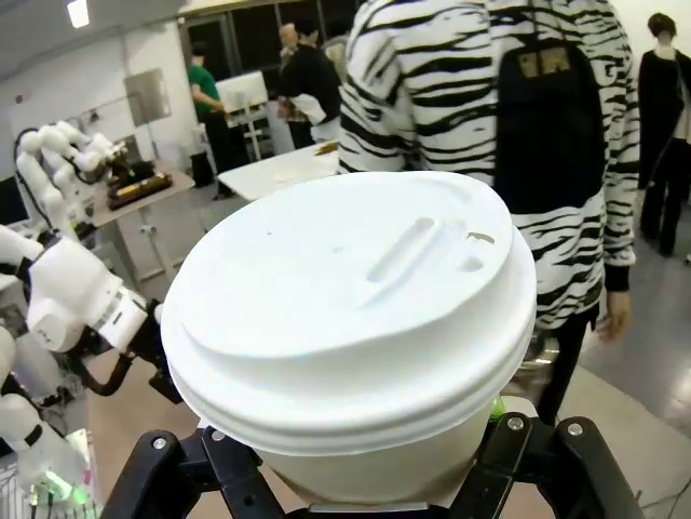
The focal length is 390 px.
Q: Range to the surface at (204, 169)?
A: 482.9 cm
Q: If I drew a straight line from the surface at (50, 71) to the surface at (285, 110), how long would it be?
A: 419.2 cm
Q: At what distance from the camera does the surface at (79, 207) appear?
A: 240.4 cm
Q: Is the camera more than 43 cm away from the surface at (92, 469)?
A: Yes
